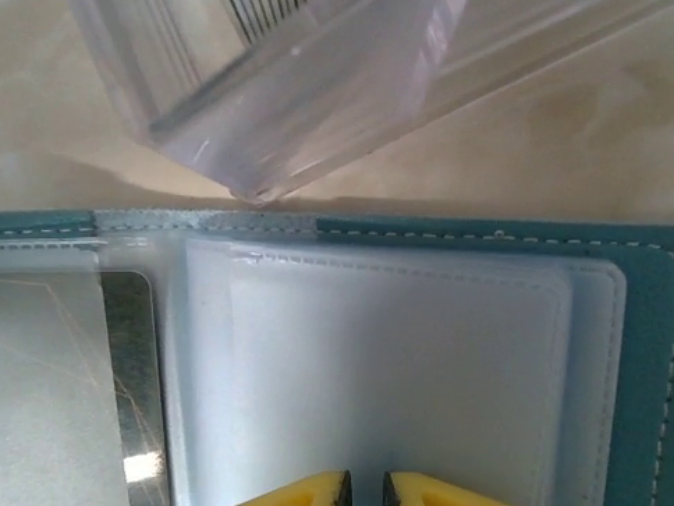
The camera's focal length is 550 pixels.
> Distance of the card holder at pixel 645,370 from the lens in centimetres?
7.5 centimeters
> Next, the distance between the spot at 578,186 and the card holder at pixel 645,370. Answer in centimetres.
2.8 centimeters
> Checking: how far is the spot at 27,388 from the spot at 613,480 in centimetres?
10.8 centimeters
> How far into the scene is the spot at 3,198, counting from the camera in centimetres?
11.7 centimeters
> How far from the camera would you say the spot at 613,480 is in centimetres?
7.8 centimeters
